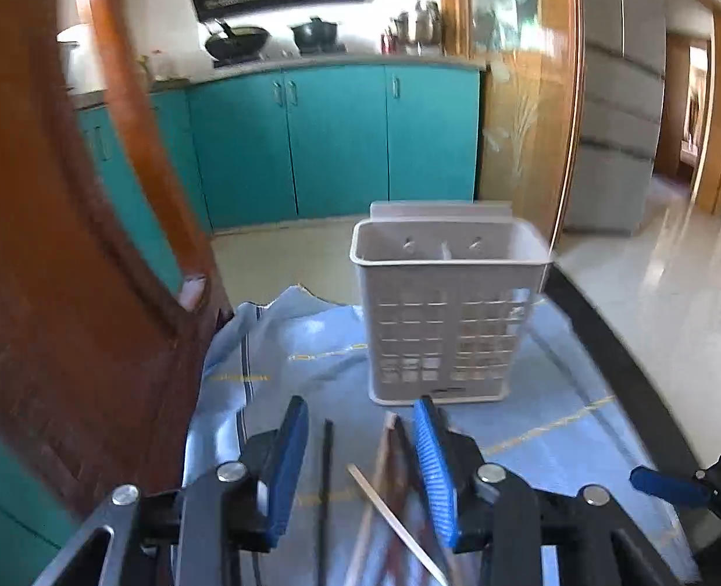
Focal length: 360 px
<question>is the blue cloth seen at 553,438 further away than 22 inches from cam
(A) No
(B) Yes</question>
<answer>A</answer>
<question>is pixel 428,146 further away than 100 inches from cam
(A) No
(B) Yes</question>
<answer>A</answer>
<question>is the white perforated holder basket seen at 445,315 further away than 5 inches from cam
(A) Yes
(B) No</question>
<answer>A</answer>
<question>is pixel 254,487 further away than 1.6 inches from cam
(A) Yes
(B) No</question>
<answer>A</answer>
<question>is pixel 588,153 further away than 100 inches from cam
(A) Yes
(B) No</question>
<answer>B</answer>
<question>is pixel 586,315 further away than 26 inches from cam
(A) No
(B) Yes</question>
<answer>B</answer>
